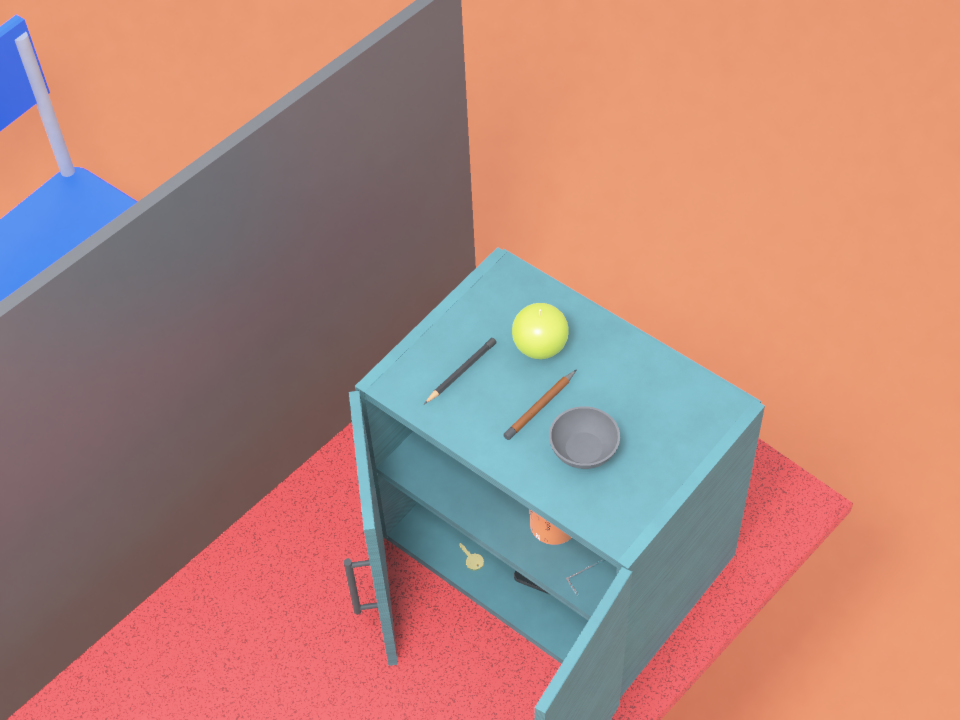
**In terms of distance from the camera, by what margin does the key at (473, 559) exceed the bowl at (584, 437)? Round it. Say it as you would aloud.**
one foot

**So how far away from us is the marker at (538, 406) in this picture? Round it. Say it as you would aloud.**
seven feet

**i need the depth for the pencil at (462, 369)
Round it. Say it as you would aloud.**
seven feet

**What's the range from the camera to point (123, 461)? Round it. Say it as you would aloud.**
eight feet

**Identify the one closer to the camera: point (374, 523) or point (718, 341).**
point (374, 523)

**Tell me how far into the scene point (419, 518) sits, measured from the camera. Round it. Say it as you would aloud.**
eight feet

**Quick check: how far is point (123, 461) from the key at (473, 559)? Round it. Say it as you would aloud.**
two feet

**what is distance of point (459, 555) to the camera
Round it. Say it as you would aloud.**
eight feet

